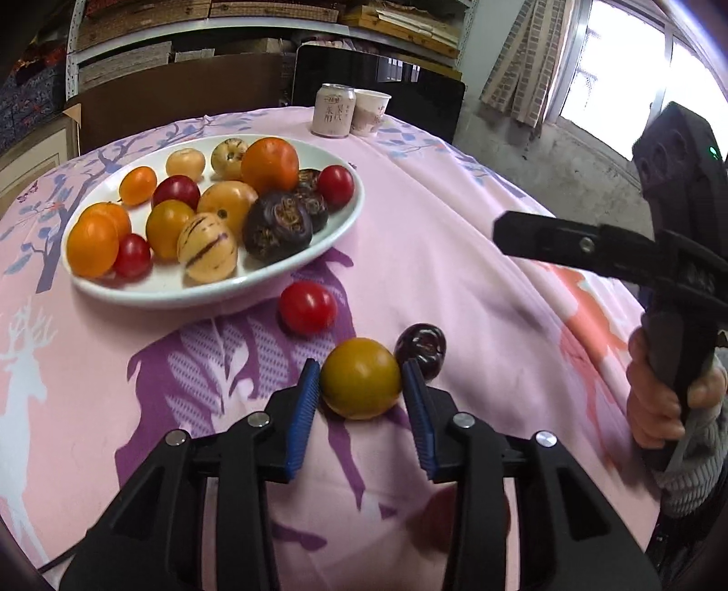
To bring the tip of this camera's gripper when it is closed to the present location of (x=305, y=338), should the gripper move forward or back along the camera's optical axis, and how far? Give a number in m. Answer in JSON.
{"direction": "forward", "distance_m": 0.023}

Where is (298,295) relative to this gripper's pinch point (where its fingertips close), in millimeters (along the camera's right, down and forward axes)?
(-31, -37, 12)

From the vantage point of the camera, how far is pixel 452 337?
0.175m

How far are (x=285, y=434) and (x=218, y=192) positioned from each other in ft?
0.495

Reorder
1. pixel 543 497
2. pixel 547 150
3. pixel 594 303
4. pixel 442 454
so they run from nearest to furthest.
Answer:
pixel 543 497 < pixel 442 454 < pixel 594 303 < pixel 547 150

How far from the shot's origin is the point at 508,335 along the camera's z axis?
7.21 inches

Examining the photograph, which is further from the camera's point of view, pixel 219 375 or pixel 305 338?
pixel 305 338

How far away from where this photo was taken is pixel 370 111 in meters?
0.403

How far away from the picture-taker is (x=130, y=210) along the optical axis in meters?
0.184

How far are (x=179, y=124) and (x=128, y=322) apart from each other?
0.451 m

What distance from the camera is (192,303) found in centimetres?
12.2

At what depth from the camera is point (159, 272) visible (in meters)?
0.148

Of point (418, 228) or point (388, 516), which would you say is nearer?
point (388, 516)

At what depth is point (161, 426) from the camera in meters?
0.100

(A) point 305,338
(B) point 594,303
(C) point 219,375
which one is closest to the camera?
(C) point 219,375

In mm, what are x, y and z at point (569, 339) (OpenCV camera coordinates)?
(180, 34, 190)

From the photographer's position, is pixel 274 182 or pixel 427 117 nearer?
pixel 274 182

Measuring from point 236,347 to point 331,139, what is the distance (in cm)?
39.0

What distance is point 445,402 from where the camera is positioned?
0.090m

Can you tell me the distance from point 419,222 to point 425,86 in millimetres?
1334

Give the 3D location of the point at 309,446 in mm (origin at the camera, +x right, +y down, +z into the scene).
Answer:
(-23, 67, 115)

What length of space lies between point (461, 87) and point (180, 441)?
1.778 m

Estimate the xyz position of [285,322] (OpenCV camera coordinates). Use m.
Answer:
(-0.040, 0.012, 0.146)

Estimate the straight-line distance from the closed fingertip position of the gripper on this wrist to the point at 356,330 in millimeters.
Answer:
37

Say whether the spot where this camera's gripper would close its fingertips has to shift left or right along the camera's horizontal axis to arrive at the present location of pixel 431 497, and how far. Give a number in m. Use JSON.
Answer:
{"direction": "right", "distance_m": 0.034}

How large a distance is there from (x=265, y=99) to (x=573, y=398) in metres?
1.254

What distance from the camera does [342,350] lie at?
0.396ft
